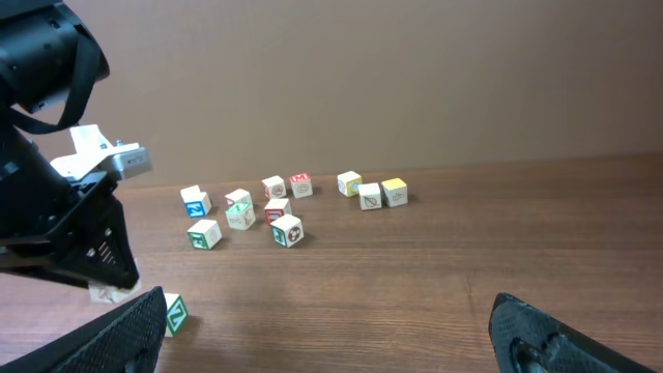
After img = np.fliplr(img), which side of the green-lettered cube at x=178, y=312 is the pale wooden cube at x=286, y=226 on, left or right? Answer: left
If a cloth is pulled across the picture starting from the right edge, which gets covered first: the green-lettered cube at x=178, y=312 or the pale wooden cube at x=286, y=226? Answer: the pale wooden cube
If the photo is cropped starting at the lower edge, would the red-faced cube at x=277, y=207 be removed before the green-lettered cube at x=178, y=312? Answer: no
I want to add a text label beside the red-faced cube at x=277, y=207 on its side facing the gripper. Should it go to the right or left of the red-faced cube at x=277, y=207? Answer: right
